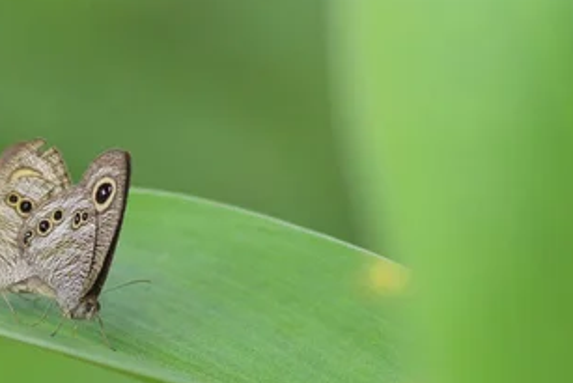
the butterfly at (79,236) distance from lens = 0.25 m
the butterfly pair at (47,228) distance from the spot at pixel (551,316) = 0.12 m
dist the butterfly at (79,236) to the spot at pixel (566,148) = 0.11 m
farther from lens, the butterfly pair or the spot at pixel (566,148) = the butterfly pair
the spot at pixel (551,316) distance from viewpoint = 0.14 m
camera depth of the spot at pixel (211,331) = 0.20 m
